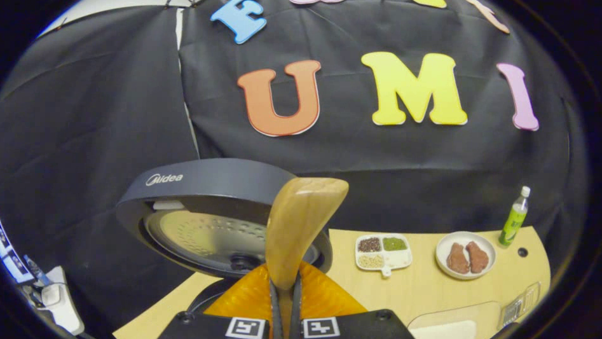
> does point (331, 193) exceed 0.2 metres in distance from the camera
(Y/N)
N
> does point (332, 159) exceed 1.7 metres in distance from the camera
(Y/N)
N
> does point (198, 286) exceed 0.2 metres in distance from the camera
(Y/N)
Y
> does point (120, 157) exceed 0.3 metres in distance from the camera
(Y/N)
Y
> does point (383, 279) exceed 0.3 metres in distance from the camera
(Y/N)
Y
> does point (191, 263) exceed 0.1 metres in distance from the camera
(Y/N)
Y
